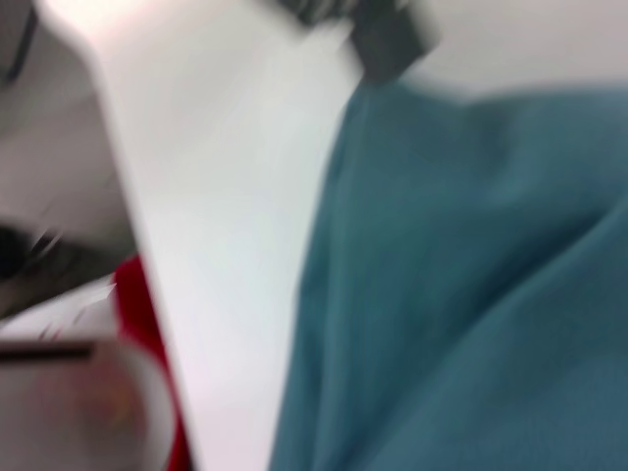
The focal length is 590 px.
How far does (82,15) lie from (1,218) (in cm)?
51.2

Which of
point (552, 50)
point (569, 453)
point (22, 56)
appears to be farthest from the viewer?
point (22, 56)

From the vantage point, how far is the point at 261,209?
0.310 meters

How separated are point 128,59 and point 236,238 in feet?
0.424

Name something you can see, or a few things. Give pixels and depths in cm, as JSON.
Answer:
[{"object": "shirt", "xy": [471, 295], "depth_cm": 24.3}]

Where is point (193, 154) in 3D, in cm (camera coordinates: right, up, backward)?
(-6.9, 4.6, -32.7)

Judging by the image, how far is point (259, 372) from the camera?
29.6 cm

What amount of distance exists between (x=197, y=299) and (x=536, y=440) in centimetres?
17.3

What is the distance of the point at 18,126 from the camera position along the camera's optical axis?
63.0 cm

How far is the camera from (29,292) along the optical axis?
1.217 meters

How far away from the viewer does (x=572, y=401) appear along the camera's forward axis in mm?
225

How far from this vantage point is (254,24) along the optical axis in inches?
12.96

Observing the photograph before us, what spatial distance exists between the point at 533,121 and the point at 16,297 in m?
1.212

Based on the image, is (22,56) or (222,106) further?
(22,56)

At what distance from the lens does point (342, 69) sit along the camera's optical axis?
0.314m

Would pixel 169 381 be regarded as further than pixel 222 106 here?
Yes

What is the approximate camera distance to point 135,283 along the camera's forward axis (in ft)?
2.697

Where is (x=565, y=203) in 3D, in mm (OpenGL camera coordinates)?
(98, 13, -238)
